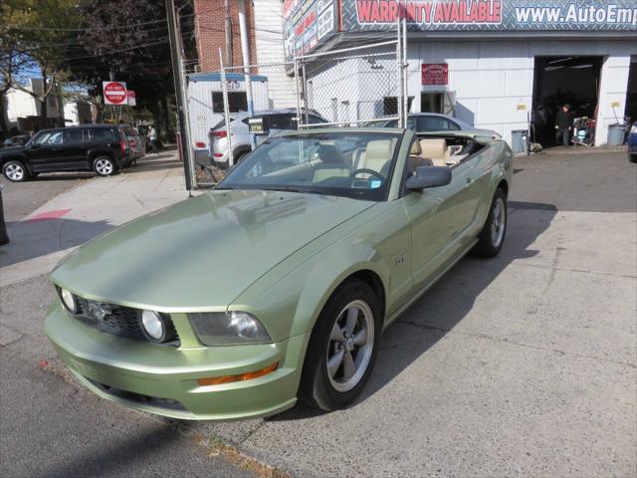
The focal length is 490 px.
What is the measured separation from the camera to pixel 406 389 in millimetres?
3006

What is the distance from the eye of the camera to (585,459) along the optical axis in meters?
2.36

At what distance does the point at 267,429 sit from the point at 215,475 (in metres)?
0.40

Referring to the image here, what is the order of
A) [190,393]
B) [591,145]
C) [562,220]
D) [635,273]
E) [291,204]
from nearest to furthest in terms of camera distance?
[190,393] → [291,204] → [635,273] → [562,220] → [591,145]

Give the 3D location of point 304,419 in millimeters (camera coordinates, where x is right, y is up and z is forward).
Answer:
(-81, -1010, 2768)

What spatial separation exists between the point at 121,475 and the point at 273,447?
2.47ft

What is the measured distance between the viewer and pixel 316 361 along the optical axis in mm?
2457

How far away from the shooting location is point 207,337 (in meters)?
2.23

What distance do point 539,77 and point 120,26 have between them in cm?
2325

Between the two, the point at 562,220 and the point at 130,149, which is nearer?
the point at 562,220

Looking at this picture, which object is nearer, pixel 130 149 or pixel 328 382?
pixel 328 382

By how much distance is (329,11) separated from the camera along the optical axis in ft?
45.5

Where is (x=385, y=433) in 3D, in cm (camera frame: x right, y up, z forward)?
(36, -103, 262)

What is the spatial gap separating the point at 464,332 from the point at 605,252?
2.76 m

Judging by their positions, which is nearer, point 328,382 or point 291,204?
point 328,382

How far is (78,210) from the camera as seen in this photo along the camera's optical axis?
33.8ft

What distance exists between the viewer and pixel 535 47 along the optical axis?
16141 millimetres

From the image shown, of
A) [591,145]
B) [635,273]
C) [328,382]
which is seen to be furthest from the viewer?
[591,145]

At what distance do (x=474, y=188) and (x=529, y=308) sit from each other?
1151 mm

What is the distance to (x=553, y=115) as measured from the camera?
2234 centimetres

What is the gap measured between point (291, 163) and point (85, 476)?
8.39 ft

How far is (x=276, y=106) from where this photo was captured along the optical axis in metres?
21.8

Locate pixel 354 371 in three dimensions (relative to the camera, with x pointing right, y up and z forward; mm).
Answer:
(213, -779, 2900)
